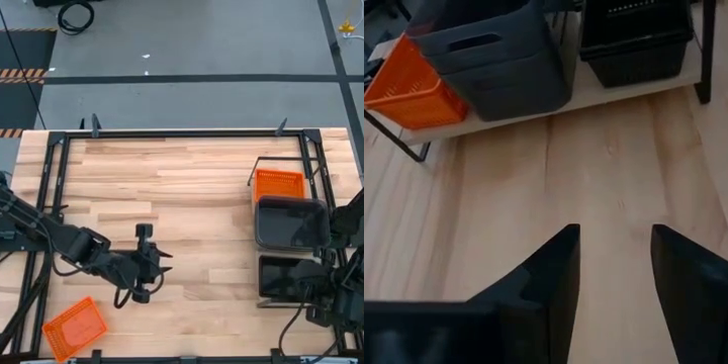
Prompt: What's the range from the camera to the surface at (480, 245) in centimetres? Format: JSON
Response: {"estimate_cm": 38.2}

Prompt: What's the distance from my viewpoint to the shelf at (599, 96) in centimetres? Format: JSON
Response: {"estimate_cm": 38.3}

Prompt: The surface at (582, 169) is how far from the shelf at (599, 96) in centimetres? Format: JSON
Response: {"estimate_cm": 8.8}

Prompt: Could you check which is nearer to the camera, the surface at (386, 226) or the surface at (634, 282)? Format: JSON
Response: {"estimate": "surface at (634, 282)"}

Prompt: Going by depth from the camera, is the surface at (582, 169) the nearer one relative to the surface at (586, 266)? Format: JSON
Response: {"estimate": false}

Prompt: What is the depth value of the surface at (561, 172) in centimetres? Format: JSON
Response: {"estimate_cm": 39.8}

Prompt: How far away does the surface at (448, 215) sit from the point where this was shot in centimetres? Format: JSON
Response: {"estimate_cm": 42.6}

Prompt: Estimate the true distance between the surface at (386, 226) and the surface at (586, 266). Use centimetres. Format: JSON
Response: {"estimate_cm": 28.3}

